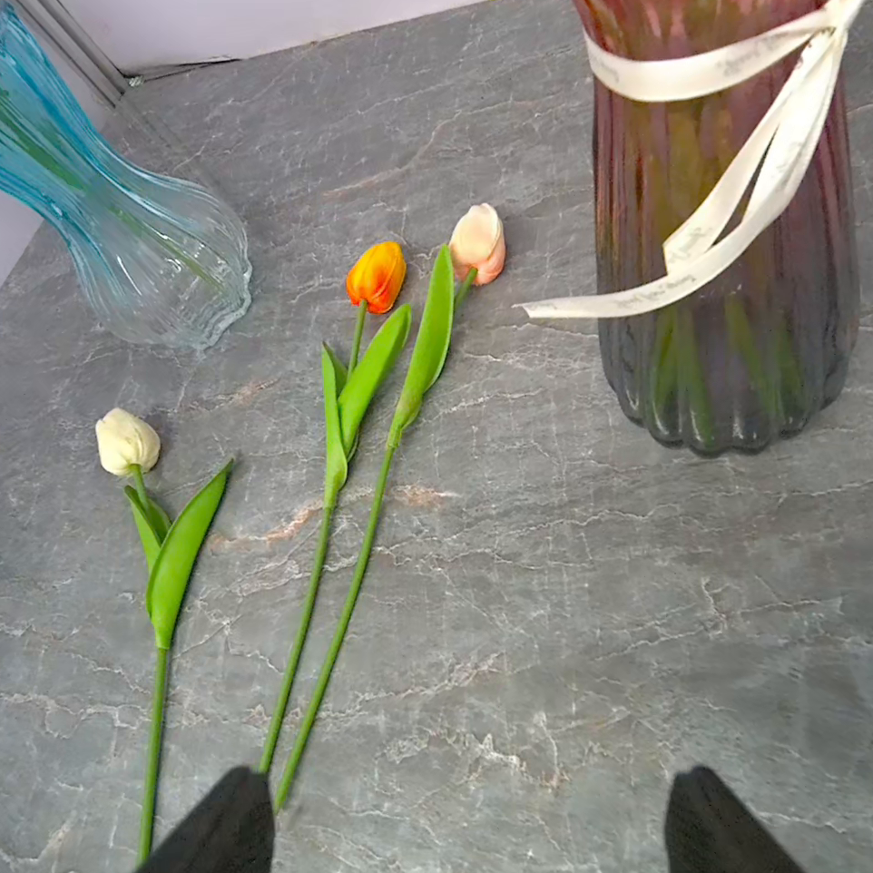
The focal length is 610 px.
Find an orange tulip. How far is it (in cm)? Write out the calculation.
Pixel: (378, 277)
Endpoints: (363, 307), (393, 242)
Span in the image = √((393 - 363)² + (307 - 242)²) = 72 px
Physical span ≈ 4.5 cm
Distance from the camera = focal length × physical span / span in the image = 610 × 4.5 / 72 = 38.1 cm
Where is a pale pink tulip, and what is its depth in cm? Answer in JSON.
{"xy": [476, 242], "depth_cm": 35.6}
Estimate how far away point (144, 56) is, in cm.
70.6
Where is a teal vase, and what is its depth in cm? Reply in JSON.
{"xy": [79, 174], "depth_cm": 35.6}
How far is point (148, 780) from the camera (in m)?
0.32
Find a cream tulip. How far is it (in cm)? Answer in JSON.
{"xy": [128, 440], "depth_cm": 39.7}
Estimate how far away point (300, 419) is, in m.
0.39
